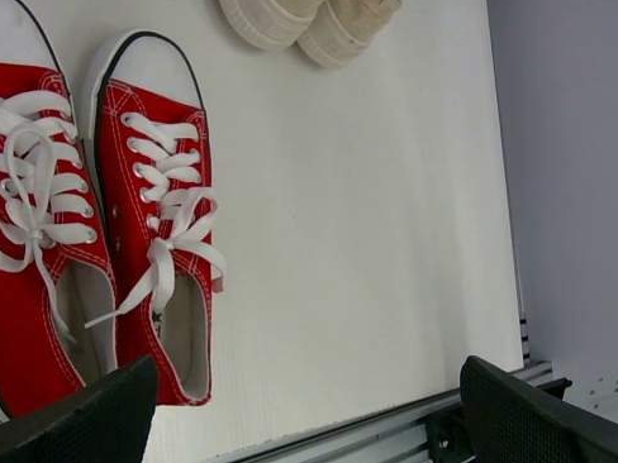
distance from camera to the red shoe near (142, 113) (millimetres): 305
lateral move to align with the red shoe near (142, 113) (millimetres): left 104
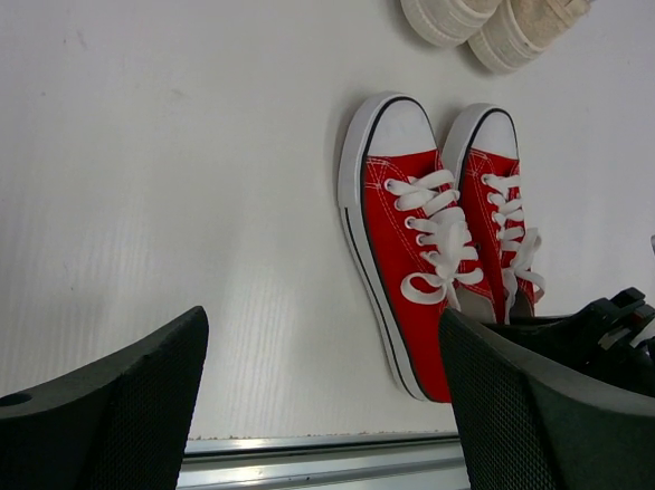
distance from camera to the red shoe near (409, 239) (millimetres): 320
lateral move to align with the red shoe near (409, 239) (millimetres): right 61
